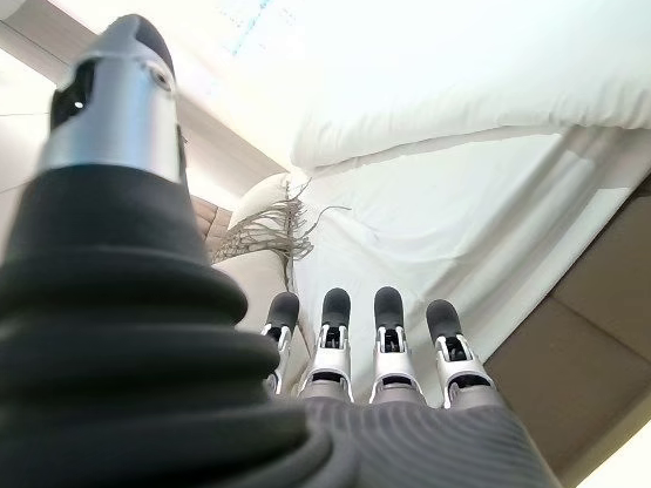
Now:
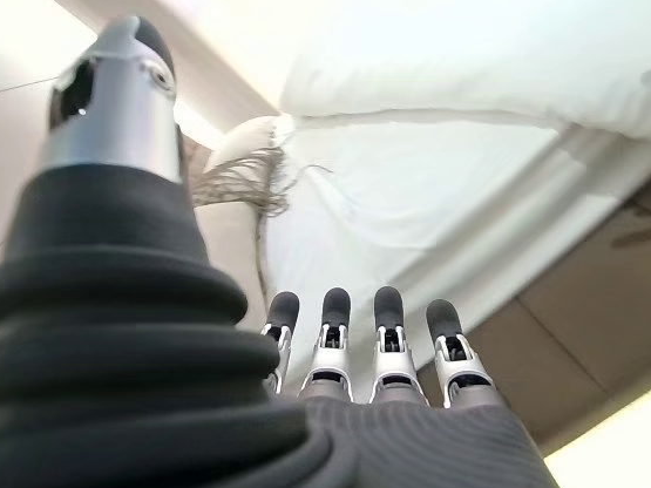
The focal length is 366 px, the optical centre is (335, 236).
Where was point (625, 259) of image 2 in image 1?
[650, 242]
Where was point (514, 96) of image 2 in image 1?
[513, 111]
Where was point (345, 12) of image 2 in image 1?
[344, 72]
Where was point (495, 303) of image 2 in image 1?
[532, 304]
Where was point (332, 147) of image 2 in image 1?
[347, 187]
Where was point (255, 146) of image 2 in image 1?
[272, 199]
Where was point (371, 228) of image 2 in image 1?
[398, 248]
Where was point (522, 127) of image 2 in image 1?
[526, 136]
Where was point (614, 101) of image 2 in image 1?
[605, 100]
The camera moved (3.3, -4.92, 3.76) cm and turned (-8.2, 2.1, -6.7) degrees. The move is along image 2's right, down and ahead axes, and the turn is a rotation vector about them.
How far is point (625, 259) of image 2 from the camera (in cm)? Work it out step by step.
Same point in image 1: (650, 242)
Lens distortion: too large to triangulate
Depth ≈ 51.0 cm
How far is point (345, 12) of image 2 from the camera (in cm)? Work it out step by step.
Same point in image 1: (344, 72)
Lens distortion: small
Without the rotation = (344, 72) rotated by (8.2, -2.1, 6.7) degrees = (355, 6)
Shift in x = 355 - 345 = 10 px
Pixels from centre = 355 - 335 = 20 px
Depth = (focal length * move right - pixels from centre * move ahead) / shift = (366 * 3.3 - 20 * 3.76) / 10 = (1207.8 - 75.2) / 10 = 1132.6 / 10 = 113.3 cm
